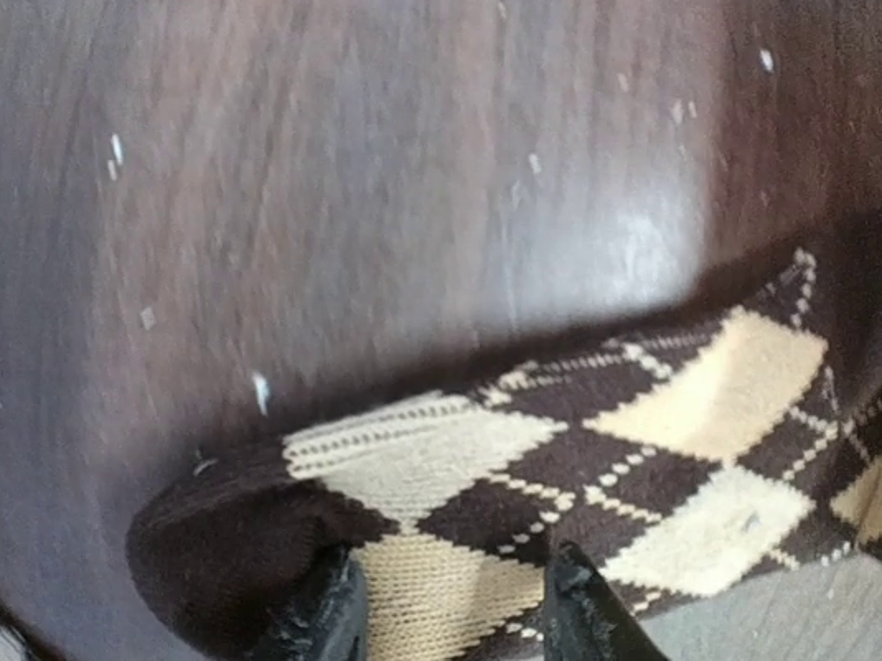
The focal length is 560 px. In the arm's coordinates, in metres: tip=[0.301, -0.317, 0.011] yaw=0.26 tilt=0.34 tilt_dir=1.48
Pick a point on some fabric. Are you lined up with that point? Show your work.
Fabric: pixel (739, 442)
Where the gripper would land: (453, 570)
Gap right in the image ≈ 0.058 m
Gap up in the image ≈ 0.020 m
Image right, in the arm's axes = (cos(yaw), sin(yaw)) = (cos(0.26), sin(0.26)) = (0.966, 0.257)
Image up, in the arm's axes = (-sin(yaw), cos(yaw)) = (-0.257, 0.966)
Move = gap right × image right + gap up × image up = 0.058 × (0.966, 0.257) + 0.020 × (-0.257, 0.966) = (0.051, 0.034) m
Target = tip + move = (0.301, -0.317) + (0.051, 0.034) = (0.352, -0.283) m
Length of the move = √(0.051² + 0.034²) = 0.061 m
Lined up (within 0.02 m)? 0.061 ≥ 0.02, so no
